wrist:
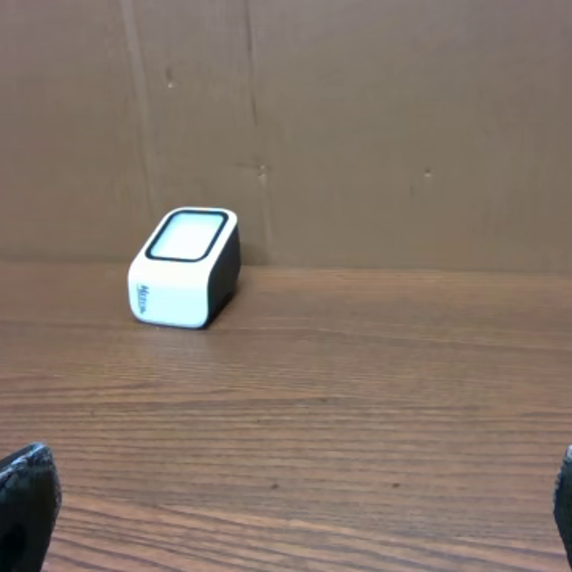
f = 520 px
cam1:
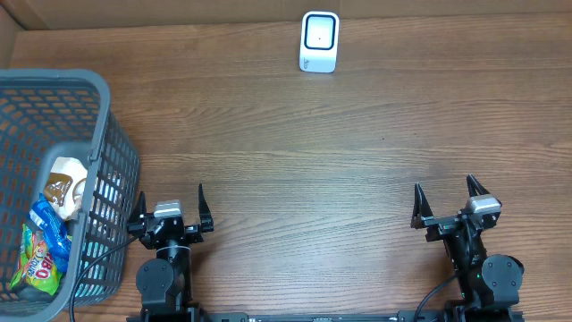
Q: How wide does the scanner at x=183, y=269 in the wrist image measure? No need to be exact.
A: 5 inches
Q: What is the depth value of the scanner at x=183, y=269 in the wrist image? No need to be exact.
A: 20 inches
